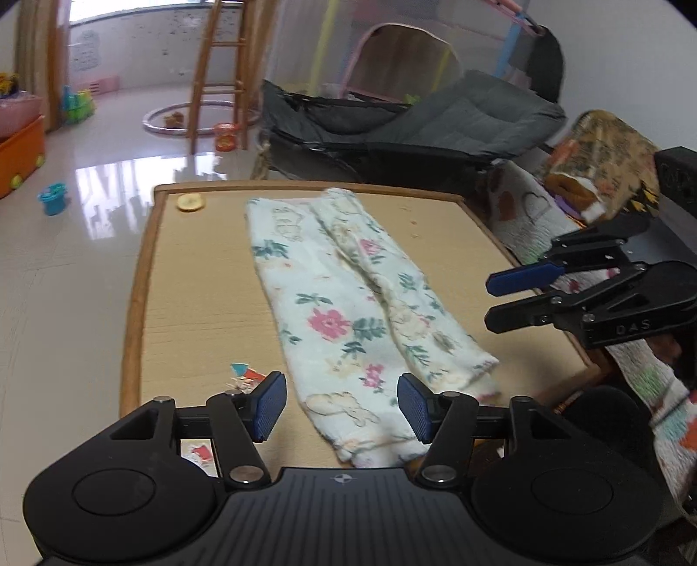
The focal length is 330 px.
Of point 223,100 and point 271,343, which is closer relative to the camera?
point 271,343

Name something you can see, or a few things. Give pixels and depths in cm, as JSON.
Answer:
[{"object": "grey recliner", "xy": [436, 126], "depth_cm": 93.3}, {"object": "round yellow disc", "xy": [189, 203], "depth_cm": 35.5}, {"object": "wooden table", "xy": [196, 283], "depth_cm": 27.8}, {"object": "patterned blanket", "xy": [536, 217], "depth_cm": 92.7}]

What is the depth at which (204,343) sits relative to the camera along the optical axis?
23.9 centimetres

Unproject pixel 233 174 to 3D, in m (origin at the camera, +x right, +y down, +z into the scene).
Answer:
(-0.514, -0.587, 1.376)

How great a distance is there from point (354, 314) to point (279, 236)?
0.117 meters

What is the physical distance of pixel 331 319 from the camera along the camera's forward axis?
0.257 metres

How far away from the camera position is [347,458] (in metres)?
0.193

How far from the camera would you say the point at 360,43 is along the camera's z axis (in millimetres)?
932

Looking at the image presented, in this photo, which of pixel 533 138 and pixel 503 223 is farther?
pixel 503 223

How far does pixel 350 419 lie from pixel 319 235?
0.183 m

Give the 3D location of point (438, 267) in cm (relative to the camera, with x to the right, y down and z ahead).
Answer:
(11.4, -4.1, 38.4)

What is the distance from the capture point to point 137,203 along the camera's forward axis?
3.567 ft

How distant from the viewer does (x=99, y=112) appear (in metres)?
1.819

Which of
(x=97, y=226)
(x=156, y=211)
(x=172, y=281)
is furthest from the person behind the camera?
(x=97, y=226)

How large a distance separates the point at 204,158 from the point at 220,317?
1.528 meters

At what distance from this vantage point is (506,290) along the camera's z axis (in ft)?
0.724

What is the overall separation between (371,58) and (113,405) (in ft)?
8.867

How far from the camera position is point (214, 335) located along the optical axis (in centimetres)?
24.6
